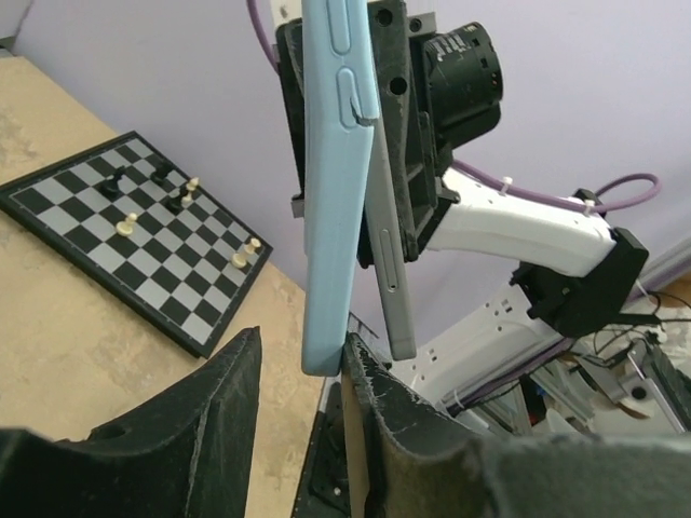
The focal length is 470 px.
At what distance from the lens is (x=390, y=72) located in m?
0.20

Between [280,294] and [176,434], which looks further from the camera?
[280,294]

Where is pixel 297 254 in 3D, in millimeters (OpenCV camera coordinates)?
(-90, -9, 861)

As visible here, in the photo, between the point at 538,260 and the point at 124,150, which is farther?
the point at 124,150

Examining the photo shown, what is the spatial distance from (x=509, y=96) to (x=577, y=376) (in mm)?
1092

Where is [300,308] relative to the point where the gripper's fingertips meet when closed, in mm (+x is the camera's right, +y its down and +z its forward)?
(-66, 62, 678)

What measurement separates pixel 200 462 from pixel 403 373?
1.801 feet

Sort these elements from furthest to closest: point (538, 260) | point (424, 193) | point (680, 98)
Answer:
point (680, 98), point (538, 260), point (424, 193)

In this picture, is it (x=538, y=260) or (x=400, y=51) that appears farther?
(x=538, y=260)

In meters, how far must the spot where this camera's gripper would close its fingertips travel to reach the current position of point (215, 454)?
0.07

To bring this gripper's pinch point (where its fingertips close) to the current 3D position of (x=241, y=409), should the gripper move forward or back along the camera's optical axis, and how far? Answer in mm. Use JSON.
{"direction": "back", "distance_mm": 45}

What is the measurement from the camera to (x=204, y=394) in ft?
0.29

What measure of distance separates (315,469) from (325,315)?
1.755ft

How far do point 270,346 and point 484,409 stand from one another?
587mm

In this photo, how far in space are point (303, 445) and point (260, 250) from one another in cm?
33.9

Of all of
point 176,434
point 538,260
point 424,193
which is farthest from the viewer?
point 538,260

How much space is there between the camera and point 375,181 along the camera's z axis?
161 mm

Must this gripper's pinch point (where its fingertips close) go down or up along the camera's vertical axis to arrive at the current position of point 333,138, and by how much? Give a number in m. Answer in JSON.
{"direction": "up", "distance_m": 0.054}

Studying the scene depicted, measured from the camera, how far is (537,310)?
0.49 metres

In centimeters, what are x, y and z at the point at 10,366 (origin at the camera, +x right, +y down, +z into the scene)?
(-31.8, 10.2, 42.1)

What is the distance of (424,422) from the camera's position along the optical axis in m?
0.08

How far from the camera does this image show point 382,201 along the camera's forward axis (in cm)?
16.1

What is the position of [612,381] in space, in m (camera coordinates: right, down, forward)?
(0.498, 0.229, 0.880)

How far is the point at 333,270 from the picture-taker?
121 millimetres

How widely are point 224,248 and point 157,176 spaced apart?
0.512 ft

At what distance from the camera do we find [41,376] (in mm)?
435

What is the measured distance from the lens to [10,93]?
656 mm
